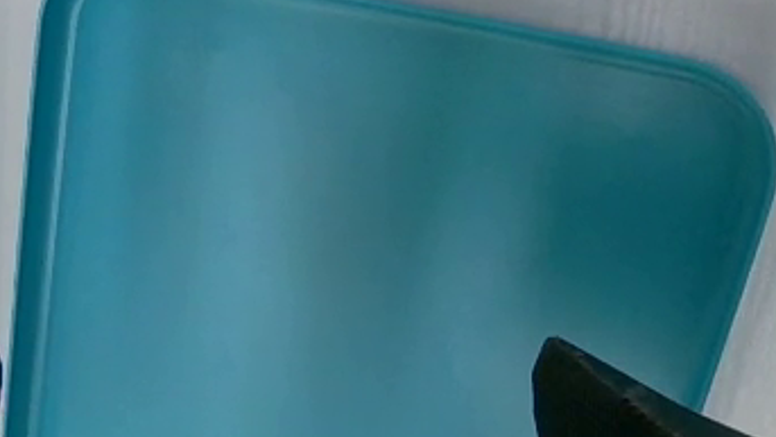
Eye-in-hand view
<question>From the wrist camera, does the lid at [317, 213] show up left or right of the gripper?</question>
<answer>Right.</answer>
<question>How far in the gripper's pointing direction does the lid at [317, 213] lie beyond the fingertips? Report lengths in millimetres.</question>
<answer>Roughly 72mm.</answer>
